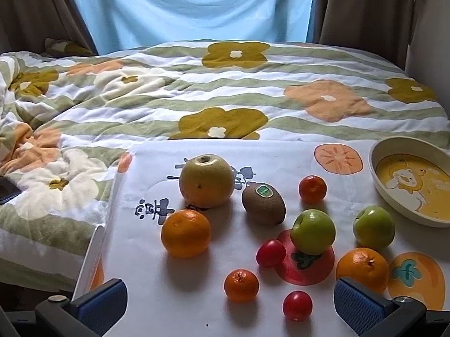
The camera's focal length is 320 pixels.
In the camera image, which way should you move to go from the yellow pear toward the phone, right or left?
Left

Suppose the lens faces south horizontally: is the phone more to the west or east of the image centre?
East

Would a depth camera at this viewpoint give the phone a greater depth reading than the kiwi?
Yes

